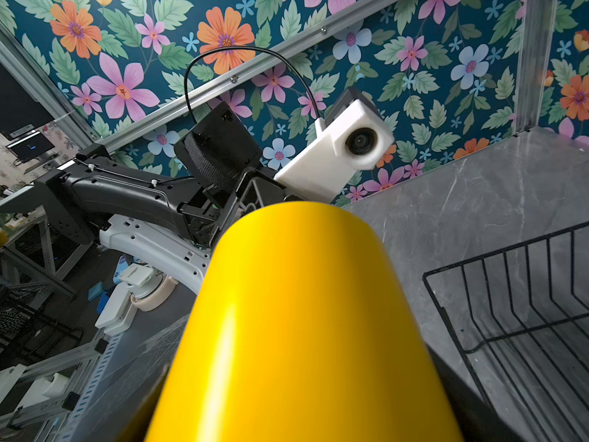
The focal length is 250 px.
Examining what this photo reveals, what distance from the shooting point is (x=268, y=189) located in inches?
6.32

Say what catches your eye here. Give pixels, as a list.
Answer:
- black wire dish rack (504, 306)

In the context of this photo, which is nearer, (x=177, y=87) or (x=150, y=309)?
(x=177, y=87)

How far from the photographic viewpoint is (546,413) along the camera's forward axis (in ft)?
0.918

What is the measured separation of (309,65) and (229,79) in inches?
7.24

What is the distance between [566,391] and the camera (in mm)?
283

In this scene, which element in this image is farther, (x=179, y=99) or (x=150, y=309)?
(x=150, y=309)

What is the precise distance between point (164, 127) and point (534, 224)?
0.803 metres

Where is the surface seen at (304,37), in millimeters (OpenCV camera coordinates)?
(21, -355, 500)

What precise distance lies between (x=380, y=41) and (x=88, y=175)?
0.599m

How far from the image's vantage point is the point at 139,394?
6.6 centimetres

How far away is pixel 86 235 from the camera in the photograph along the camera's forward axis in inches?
14.82

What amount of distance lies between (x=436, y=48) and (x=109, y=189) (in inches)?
27.23

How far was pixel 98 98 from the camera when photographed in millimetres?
568

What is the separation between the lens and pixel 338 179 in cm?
18.8

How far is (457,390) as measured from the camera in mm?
64

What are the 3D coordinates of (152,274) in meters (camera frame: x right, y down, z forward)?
(-0.394, 0.138, 0.702)

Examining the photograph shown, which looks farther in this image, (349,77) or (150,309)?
(150,309)
